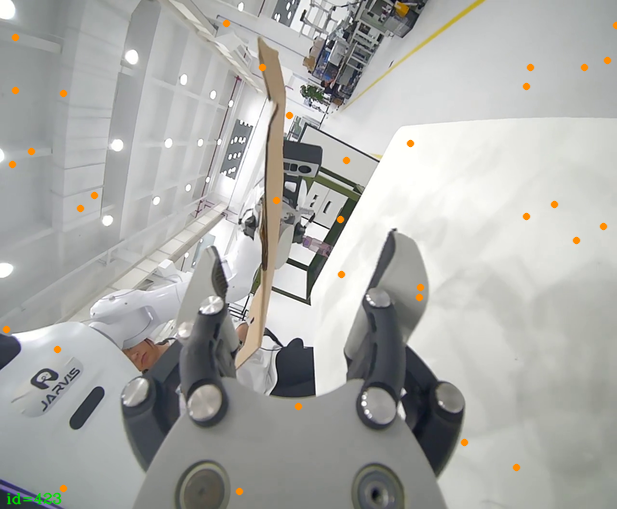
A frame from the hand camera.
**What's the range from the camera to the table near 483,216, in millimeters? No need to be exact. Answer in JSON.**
{"answer_mm": 259}

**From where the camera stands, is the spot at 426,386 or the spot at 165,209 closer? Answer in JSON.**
{"answer": "spot at 426,386"}

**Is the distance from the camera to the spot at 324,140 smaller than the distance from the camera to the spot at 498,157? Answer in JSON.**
{"answer": false}

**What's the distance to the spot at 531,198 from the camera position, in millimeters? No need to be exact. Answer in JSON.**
{"answer_mm": 209}

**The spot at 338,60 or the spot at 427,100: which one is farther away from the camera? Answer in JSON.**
{"answer": "spot at 338,60"}

